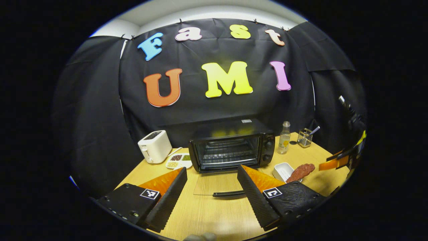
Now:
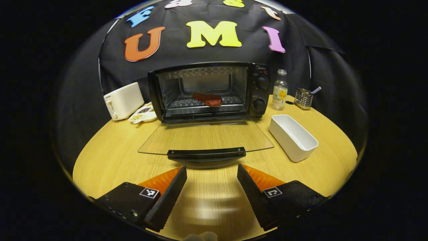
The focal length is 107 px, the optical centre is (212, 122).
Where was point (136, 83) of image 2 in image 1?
[164, 131]
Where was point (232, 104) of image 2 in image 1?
[247, 158]
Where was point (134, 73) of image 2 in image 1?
[160, 118]
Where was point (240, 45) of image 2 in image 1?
[251, 90]
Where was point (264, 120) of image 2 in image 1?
[270, 165]
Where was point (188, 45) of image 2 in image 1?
[206, 94]
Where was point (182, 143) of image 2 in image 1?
[216, 187]
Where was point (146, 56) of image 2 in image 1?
[169, 103]
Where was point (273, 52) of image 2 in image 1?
[280, 92]
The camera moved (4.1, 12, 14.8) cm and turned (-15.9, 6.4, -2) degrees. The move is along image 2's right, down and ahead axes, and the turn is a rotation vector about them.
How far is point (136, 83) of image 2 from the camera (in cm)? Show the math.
In image 1: (164, 131)
Lens distortion: too large to triangulate
Depth by eye ≈ 43.9 cm
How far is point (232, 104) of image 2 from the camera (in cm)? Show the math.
In image 1: (247, 158)
Lens distortion: too large to triangulate
Depth by eye ≈ 30.5 cm
